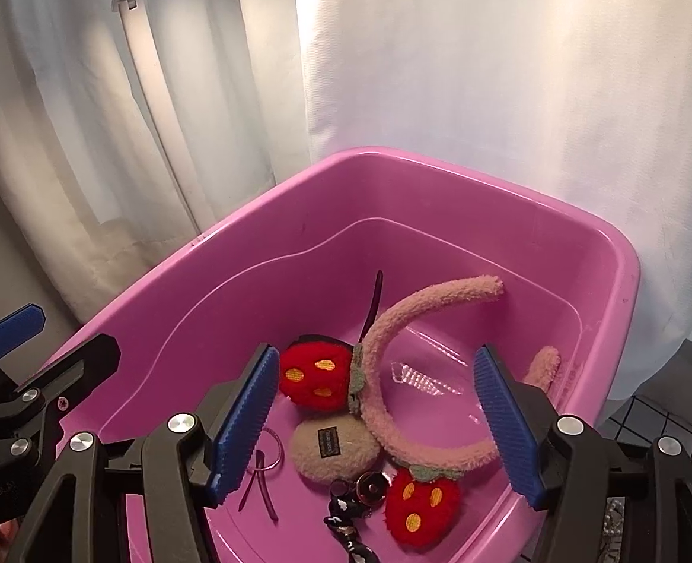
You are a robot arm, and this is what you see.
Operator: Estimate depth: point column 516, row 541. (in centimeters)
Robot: 8.8
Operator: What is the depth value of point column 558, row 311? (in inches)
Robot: 9.1
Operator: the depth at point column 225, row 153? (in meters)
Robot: 0.457
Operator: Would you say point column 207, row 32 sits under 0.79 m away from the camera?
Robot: yes
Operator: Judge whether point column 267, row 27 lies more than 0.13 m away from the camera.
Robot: yes
